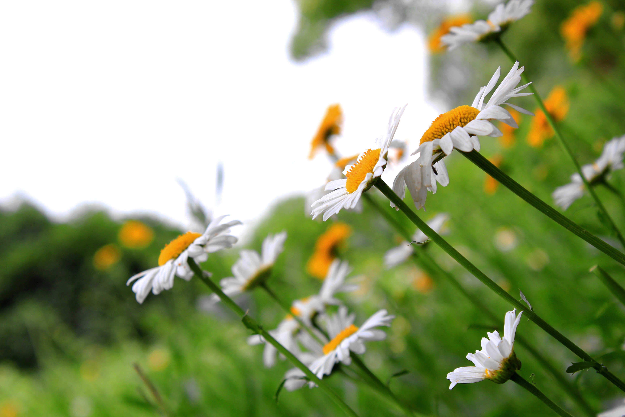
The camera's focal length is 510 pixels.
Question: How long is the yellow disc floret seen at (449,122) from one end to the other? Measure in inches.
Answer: 0.6 inches.

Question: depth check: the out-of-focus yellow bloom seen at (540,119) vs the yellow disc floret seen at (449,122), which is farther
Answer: That's the out-of-focus yellow bloom.

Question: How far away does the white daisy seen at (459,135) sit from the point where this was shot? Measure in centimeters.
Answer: Depth: 11.6 centimeters.

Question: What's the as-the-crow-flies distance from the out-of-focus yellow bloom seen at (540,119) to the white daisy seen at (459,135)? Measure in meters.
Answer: About 0.231 meters apart.

